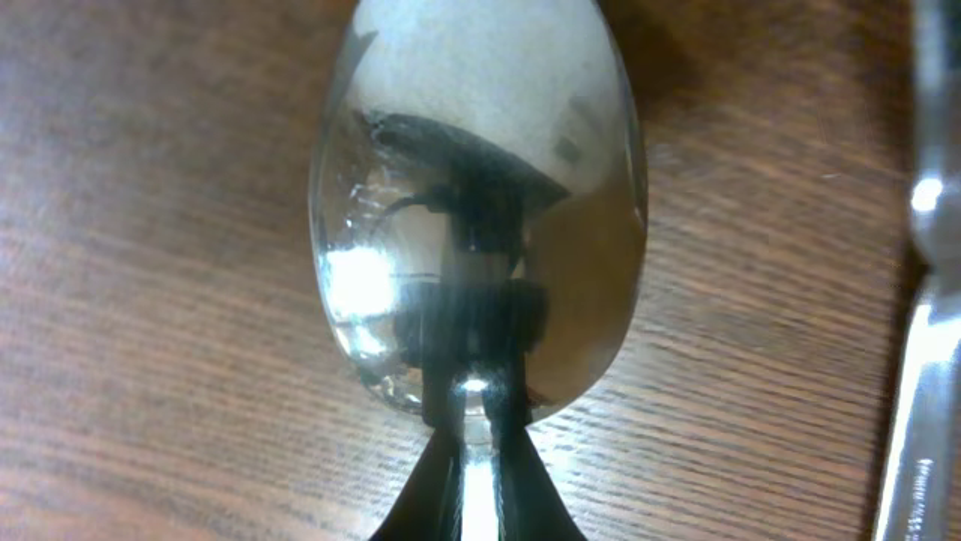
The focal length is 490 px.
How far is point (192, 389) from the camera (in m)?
0.090
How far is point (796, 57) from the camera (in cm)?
6.3
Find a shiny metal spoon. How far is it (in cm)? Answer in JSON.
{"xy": [478, 188], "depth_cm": 6.9}
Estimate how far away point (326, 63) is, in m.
0.063
